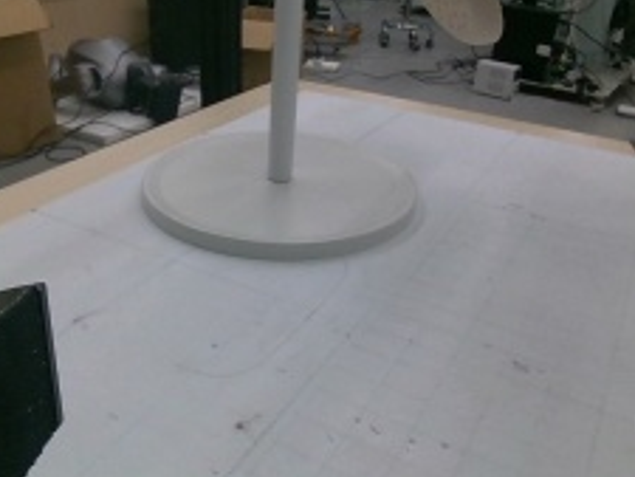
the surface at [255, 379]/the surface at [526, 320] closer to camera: The surface at [255, 379].
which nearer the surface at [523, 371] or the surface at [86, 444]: The surface at [86, 444].
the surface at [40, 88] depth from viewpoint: 2134 millimeters.
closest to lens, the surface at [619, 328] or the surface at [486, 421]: The surface at [486, 421].
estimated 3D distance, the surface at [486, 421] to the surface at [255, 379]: 110 millimeters.
